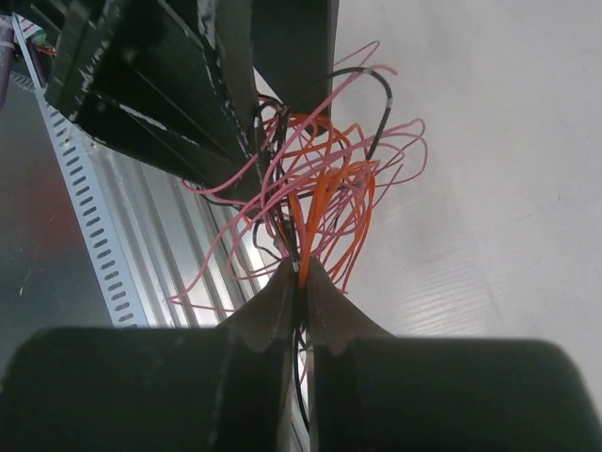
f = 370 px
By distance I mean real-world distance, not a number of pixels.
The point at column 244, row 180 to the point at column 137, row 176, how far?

23.9 cm

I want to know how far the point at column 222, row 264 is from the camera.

32.6 cm

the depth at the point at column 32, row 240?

37.8 cm

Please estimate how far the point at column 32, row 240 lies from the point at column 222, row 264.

22.1 cm

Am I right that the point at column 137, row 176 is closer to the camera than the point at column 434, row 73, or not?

No

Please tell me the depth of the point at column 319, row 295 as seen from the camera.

10.5 cm

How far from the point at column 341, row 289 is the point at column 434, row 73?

18.3 cm

